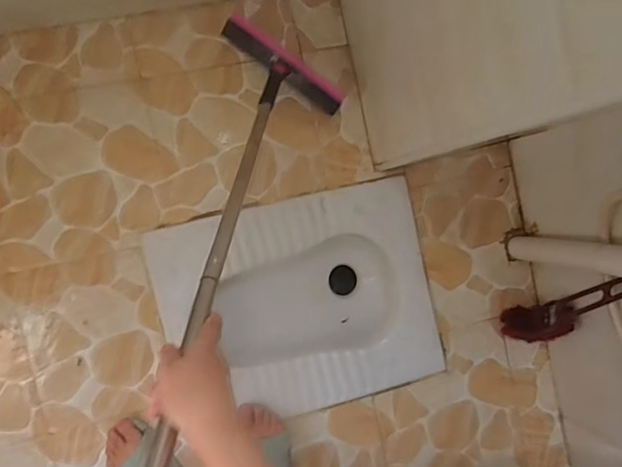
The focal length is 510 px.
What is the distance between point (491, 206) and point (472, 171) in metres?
0.082

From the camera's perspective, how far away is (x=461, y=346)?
1024 millimetres

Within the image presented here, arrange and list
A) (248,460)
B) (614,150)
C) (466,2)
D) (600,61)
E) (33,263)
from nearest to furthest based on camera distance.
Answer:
(248,460)
(600,61)
(466,2)
(614,150)
(33,263)

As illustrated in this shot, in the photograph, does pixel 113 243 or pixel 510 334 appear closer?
pixel 113 243

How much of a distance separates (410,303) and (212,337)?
0.644 metres

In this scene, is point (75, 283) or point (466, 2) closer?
point (466, 2)

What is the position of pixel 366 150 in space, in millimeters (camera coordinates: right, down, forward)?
(109, -162, 989)

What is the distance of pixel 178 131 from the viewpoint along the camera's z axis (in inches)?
36.57

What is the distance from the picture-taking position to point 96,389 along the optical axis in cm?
93.1

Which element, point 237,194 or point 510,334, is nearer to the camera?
point 237,194

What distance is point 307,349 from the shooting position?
1115mm

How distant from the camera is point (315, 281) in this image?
44.78 inches

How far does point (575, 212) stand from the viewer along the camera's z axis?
91.1cm

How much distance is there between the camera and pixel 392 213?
0.999 metres

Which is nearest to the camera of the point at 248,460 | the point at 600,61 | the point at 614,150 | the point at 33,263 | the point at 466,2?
the point at 248,460

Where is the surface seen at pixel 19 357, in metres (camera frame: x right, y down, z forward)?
(-0.522, 0.223, 0.905)

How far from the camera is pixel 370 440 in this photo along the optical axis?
100.1 centimetres

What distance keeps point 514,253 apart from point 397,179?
287mm

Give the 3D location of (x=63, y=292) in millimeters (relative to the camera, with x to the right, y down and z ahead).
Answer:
(-444, 106, 909)

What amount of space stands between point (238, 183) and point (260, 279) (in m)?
0.507

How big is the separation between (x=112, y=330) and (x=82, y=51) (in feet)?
1.663

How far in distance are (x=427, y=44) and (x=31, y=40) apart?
69.6cm

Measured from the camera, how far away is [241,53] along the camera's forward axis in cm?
94.4
